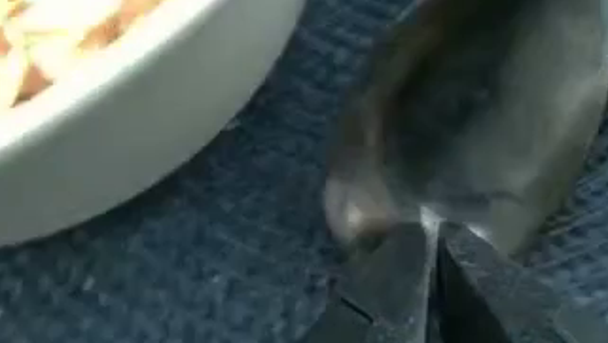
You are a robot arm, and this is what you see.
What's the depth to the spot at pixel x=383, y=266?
85 mm
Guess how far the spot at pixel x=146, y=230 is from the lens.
130 mm
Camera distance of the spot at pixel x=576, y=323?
67 mm
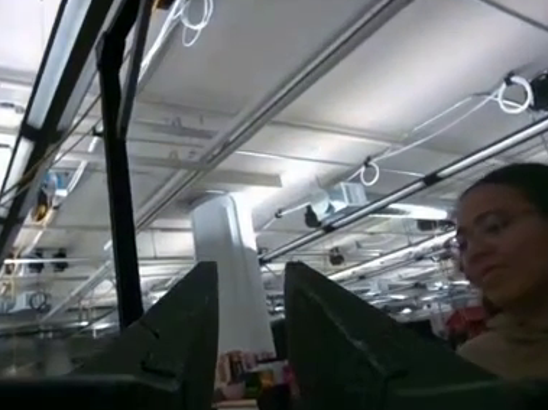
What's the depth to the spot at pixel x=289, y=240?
4739 mm
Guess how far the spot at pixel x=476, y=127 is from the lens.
3616 mm
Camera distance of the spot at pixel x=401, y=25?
2492 mm
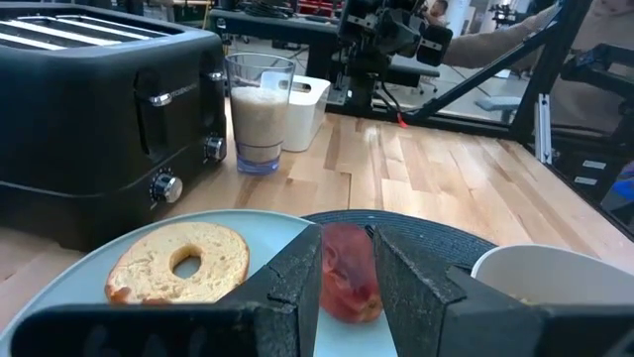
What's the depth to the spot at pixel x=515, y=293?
253 mm
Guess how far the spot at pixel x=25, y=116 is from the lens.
210 mm
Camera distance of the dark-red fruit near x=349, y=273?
218 mm
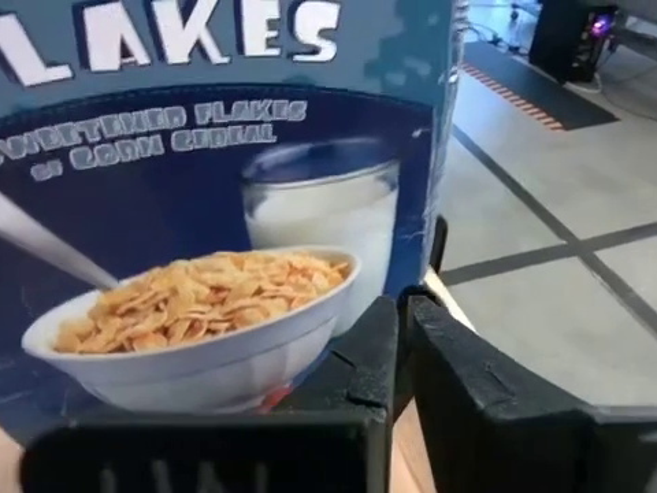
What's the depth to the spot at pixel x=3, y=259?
153 mm
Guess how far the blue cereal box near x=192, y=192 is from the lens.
160 mm
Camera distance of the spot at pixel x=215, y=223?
170 mm
